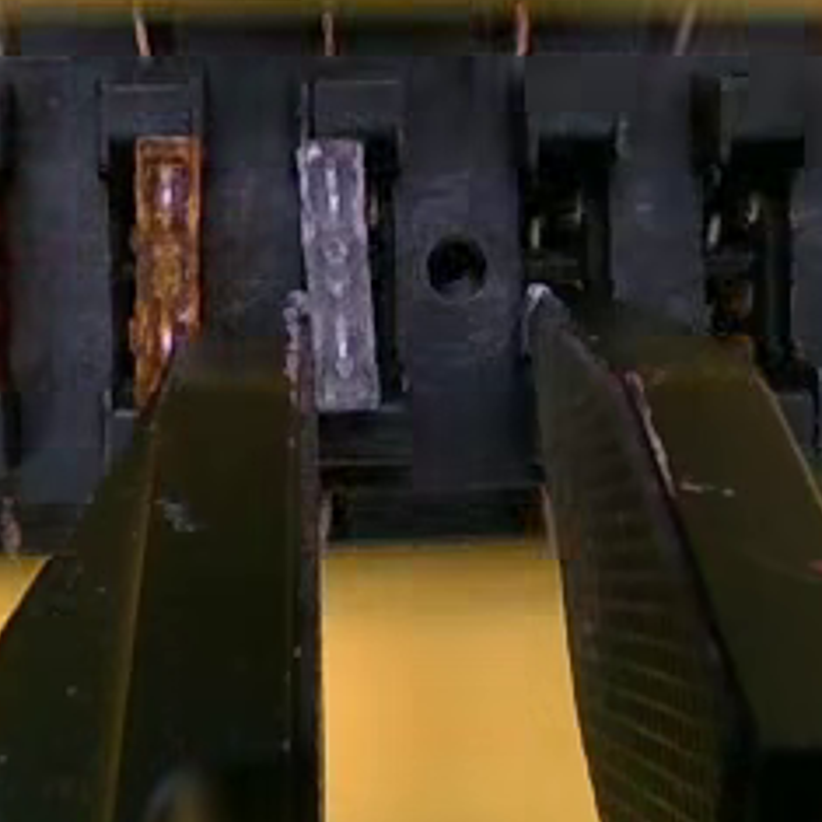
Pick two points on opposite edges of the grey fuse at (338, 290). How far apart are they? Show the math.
True size: about 2.3 cm
Edge pixels: (330, 139), (346, 412)
Size in pixels = sqrt((346 - 330)^2 + (412 - 139)^2) = 273 px
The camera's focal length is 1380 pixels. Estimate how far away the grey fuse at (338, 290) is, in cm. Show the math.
Depth = focal length * true size / size in pixels = 1380 * 2.3 / 273 = 11.6 cm
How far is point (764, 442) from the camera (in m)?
0.073
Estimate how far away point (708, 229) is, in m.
0.120
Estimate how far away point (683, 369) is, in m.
0.084
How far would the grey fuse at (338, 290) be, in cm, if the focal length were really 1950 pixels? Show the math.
Depth = focal length * true size / size in pixels = 1950 * 2.3 / 273 = 16.4 cm
